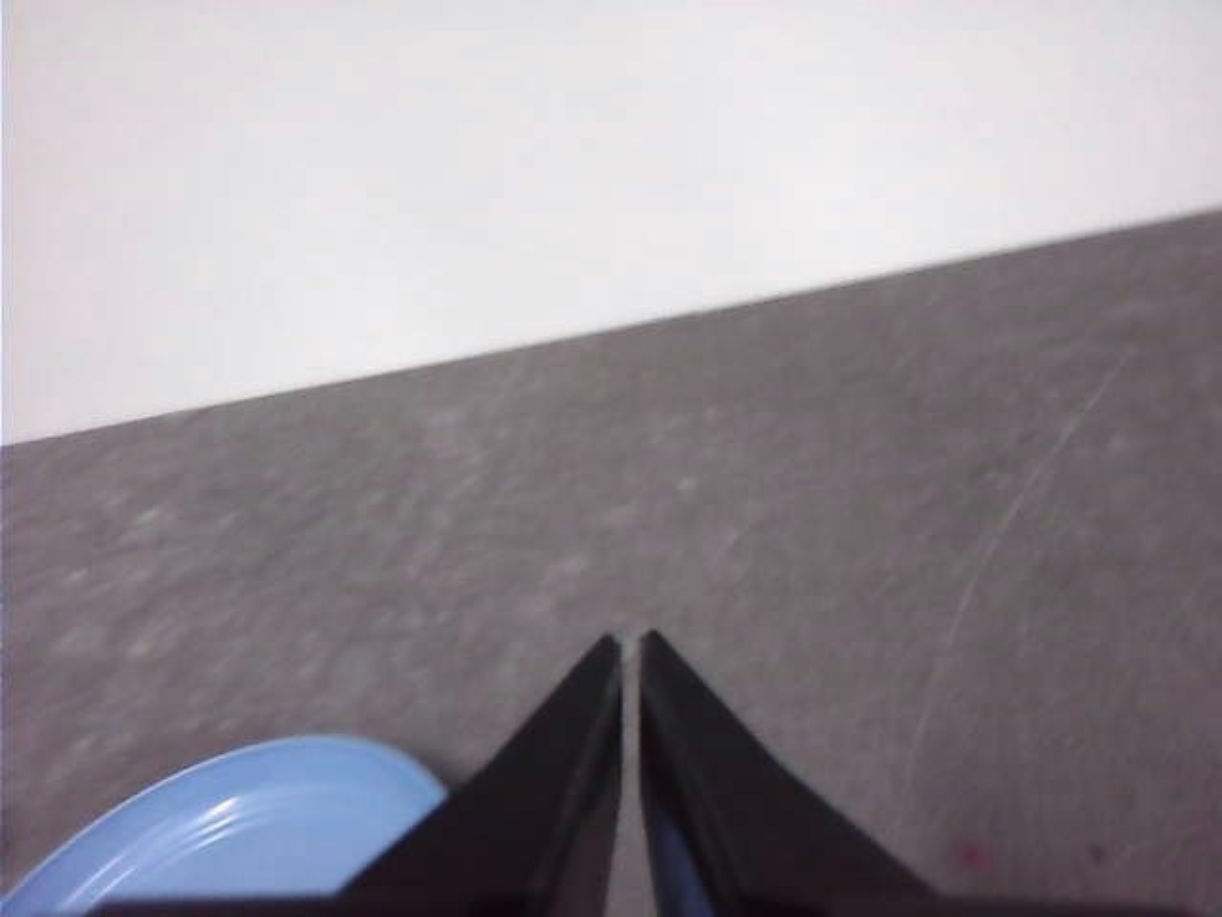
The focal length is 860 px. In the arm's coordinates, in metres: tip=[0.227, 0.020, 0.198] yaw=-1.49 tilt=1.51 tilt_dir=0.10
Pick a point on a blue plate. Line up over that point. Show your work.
Blue plate: pixel (287, 816)
Where the gripper would land: below the picture
Gap right in the picture ~ -0.188 m
Gap up in the picture ~ 0.157 m
Picture right, in the arm's axes = (cos(yaw), sin(yaw)) = (cos(-1.49), sin(-1.49)) = (0.081, -0.997)
Picture up, in the arm's axes = (-sin(yaw), cos(yaw)) = (0.997, 0.081)
Move = gap right * picture right + gap up * picture up = -0.188 * (0.081, -0.997) + 0.157 * (0.997, 0.081) = (0.141, 0.200) m
Goal = tip + move = (0.227, 0.020) + (0.141, 0.200) = (0.368, 0.220) m
Distance to move = sqrt(0.141**2 + 0.200**2) = 0.245 m
Lined up already (within 0.02 m)? 0.245 >= 0.02, so no
